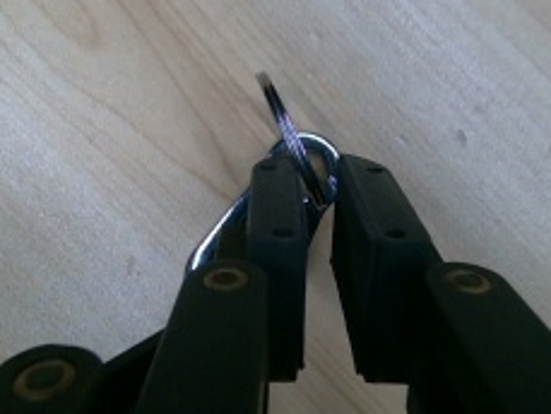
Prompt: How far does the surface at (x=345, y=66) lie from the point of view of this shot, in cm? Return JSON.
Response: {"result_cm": 12.0}

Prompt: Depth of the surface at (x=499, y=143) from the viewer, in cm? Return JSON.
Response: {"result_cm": 12.4}

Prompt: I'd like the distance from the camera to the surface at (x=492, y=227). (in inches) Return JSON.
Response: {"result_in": 4.9}

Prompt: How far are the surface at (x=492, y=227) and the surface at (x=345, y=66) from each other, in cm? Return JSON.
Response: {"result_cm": 5.2}

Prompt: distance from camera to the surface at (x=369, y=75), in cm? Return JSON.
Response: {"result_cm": 12.1}

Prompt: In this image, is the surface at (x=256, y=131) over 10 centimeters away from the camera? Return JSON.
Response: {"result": true}

